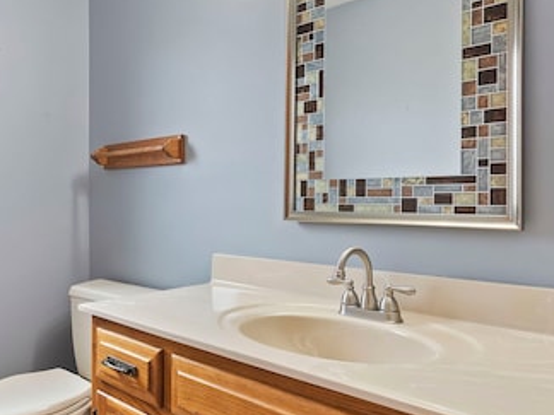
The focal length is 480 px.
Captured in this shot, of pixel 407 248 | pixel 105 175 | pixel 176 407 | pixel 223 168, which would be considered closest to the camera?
pixel 176 407

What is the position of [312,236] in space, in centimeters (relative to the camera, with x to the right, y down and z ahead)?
(9, 9, 153)

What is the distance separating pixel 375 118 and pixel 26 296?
1605 mm

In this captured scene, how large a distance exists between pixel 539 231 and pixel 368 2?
743 mm

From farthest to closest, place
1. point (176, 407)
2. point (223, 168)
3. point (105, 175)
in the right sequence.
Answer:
point (105, 175), point (223, 168), point (176, 407)

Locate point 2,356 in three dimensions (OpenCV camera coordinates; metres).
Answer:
(-1.18, 0.64, 1.86)

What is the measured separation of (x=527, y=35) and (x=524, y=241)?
463 millimetres

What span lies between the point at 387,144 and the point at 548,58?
385 millimetres

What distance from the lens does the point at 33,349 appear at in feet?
6.48

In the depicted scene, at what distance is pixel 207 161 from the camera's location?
177 cm

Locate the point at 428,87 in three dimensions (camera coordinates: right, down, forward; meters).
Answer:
(0.37, -0.31, 1.35)

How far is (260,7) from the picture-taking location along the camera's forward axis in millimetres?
1634

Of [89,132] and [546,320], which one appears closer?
[546,320]

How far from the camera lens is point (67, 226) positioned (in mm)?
2135

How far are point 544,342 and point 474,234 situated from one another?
0.92ft

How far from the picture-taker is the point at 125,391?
3.99 ft

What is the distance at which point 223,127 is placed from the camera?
173cm

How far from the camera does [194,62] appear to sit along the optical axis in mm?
1807

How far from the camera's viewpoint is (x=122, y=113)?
2074mm

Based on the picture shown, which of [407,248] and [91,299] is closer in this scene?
[407,248]

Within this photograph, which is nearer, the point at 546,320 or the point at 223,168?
the point at 546,320

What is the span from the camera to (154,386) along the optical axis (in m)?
1.13

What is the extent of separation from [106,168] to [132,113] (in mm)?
287
